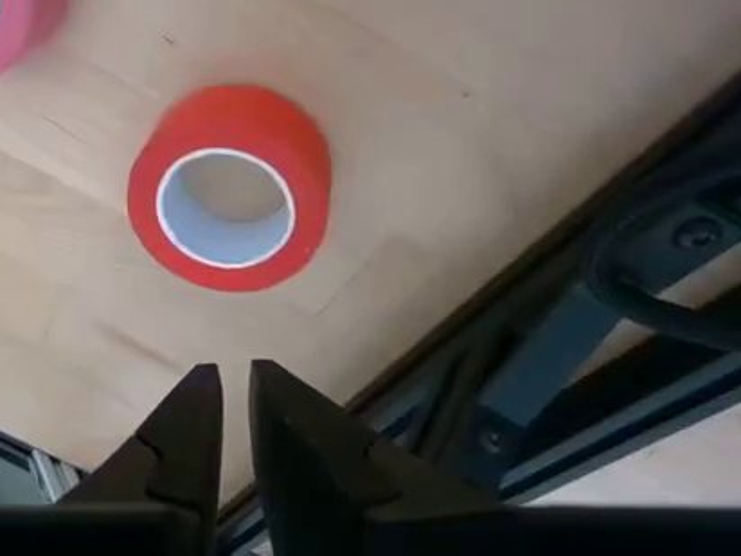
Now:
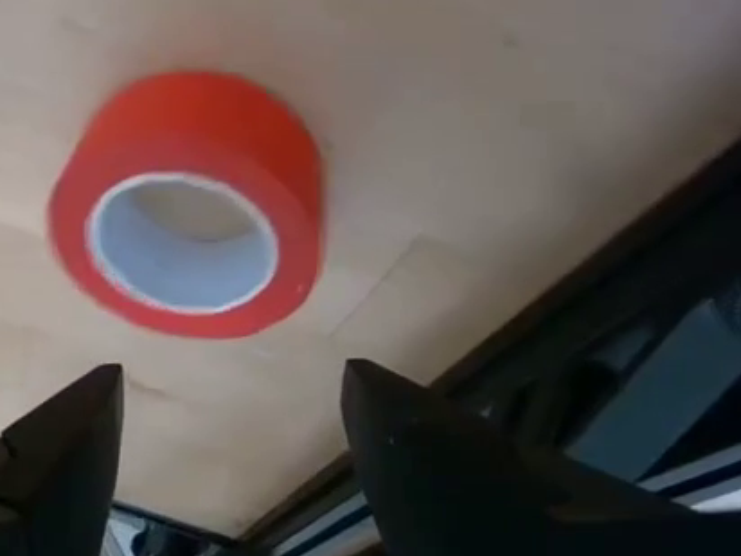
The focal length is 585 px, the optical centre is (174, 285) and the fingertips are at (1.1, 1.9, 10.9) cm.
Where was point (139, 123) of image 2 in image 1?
[211, 114]
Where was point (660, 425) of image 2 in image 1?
[549, 376]
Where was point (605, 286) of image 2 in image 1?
[521, 279]
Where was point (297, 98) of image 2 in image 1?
[324, 115]
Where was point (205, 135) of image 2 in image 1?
[259, 126]
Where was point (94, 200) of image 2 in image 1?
[170, 164]
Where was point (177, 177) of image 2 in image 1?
[236, 153]
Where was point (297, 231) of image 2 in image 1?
[313, 205]
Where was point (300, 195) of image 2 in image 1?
[319, 180]
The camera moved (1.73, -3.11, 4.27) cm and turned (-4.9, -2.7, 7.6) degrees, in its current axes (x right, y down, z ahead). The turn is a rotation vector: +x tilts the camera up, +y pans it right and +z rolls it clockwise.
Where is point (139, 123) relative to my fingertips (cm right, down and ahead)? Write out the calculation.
In image 1: (211, 114)
Lens distortion: small
With the camera's turn undone = (211, 114) rotated by (4.9, 2.7, -7.6) degrees = (213, 52)
Parallax in x = 213 − 139 = 74 px
Pixels from centre = 213 − 174 = 39 px
Depth = (focal length × move right − pixels from centre × move ahead) ÷ parallax = (585 × 1.73 − 39 × 4.27) ÷ 74 = (1012.05 − 166.53) ÷ 74 = 845.52 ÷ 74 = 11.4 cm
Right of the camera = (x − centre x) × depth ÷ focal length = (139 − 174) × 11.4 ÷ 585 = -0.7 cm
Down from the camera = (y − centre y) × depth ÷ focal length = (123 − 285) × 11.4 ÷ 585 = -3.2 cm
Offset = (right, down, depth) − fingertips = (-0.7, -3.2, 11.4) − (1.1, 1.9, 10.9) = (-1.8, -5.1, 0.5) cm
Between the fingers? no
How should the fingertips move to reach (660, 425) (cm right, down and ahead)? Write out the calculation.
In image 1: (549, 376)
Lens distortion: small
With the camera's turn undone = (549, 376) rotated by (4.9, 2.7, -7.6) degrees = (592, 274)
Parallax in y = 274 − 425 = -151 px
Pixels from centre = 274 − 285 = -11 px
Depth = (focal length × move down − pixels from centre × move ahead) ÷ parallax = (585 × (-3.11) − (-11) × 4.27) ÷ (-151) = (-1819.35 − (-46.97)) ÷ (-151) = -1772.38 ÷ (-151) = 11.7 cm
Right of the camera ≈ 9.9 cm
Down from the camera ≈ 2.8 cm
Offset = (right, down, depth) − fingertips = (9.9, 2.8, 11.7) − (1.1, 1.9, 10.9) = (8.8, 0.9, 0.8) cm
Between the fingers? no
